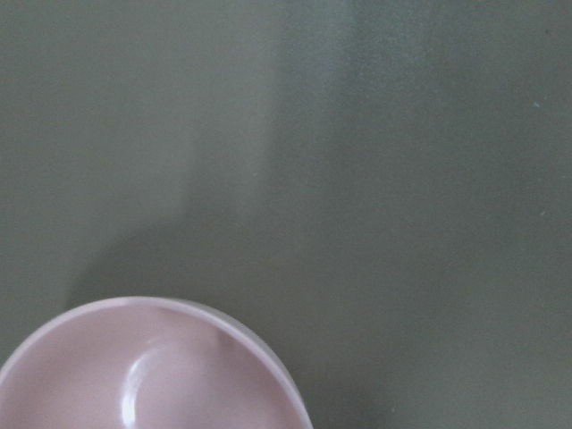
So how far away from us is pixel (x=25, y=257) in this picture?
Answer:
20.2 cm.
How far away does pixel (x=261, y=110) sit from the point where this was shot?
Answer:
19.2 cm.
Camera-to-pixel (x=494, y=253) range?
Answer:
18.2 cm.
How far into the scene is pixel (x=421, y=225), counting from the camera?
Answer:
18.5 cm.
